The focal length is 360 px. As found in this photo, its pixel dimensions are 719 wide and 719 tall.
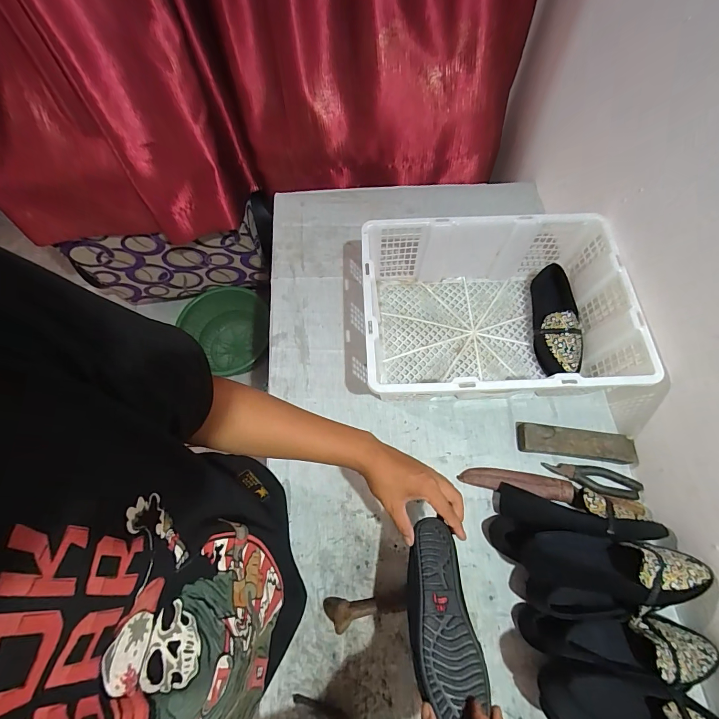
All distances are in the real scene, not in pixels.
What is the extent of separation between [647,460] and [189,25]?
4.344 ft

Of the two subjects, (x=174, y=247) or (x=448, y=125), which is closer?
(x=448, y=125)

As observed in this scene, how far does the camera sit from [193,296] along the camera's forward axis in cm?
147.3

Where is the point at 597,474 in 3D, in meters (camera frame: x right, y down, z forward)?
(0.437, 0.210, 0.657)

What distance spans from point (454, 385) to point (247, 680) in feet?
1.415

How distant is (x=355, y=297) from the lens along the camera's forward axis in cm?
81.2

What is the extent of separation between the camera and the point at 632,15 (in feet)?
2.341

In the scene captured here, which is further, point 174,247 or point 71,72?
point 174,247

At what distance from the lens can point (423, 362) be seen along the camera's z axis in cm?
75.2

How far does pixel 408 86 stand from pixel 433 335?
587mm

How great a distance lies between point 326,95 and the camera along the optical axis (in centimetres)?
89.8

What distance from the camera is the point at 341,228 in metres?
0.901

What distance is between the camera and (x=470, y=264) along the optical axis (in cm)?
78.5

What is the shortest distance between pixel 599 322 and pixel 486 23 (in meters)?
0.652

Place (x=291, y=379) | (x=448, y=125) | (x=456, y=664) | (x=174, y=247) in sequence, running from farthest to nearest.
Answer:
(x=174, y=247) → (x=448, y=125) → (x=291, y=379) → (x=456, y=664)

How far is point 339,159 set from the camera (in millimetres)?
996

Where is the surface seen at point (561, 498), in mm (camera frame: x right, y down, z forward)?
(359, 247, 637)

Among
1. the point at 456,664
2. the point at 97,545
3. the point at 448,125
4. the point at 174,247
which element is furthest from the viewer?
the point at 174,247

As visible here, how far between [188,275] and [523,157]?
1.190 metres

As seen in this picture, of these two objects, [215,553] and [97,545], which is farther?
[215,553]

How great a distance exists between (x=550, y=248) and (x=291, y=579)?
0.781m

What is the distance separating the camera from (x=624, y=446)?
2.138ft

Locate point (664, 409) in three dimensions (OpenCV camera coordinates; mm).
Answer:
(494, 81, 582)
